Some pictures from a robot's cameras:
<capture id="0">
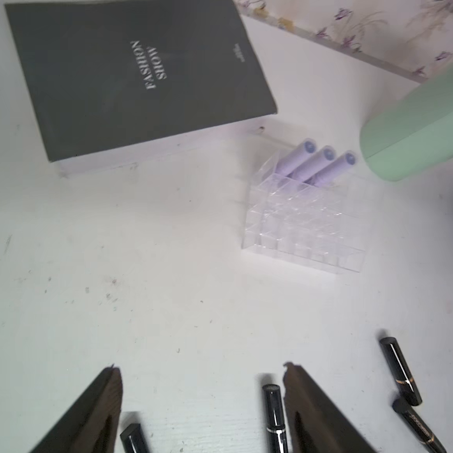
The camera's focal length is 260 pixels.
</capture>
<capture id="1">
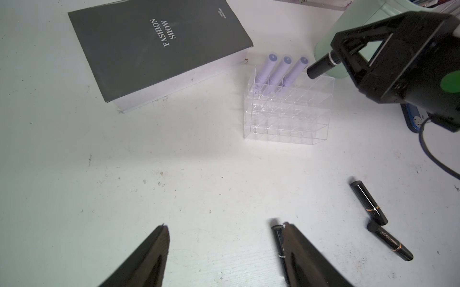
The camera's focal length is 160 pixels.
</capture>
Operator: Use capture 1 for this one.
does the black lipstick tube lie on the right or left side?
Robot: Right.
